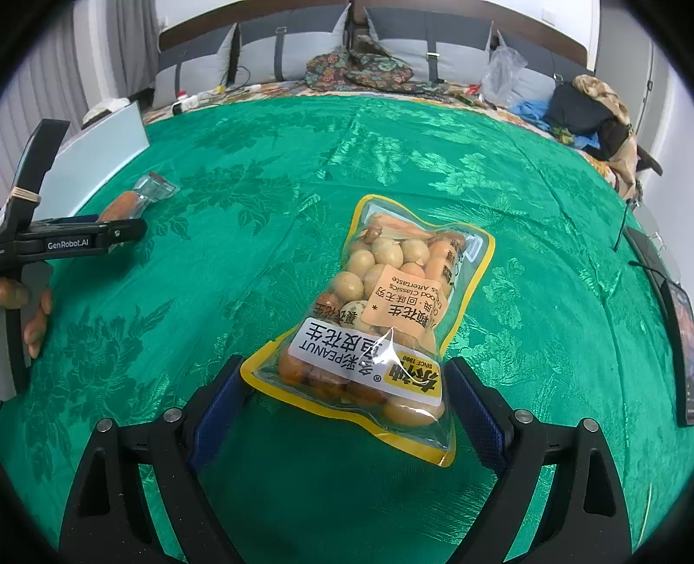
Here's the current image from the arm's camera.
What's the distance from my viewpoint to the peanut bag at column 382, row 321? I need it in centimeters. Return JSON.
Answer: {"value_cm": 10.3}
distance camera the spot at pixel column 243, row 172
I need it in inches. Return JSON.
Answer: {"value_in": 9.2}
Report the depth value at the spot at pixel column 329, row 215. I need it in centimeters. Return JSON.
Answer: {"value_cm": 18.5}
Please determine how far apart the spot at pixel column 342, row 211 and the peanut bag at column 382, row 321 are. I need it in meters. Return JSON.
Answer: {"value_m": 0.109}
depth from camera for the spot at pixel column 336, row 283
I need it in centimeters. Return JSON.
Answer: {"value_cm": 11.8}
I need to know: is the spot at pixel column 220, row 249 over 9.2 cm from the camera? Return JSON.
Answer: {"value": true}
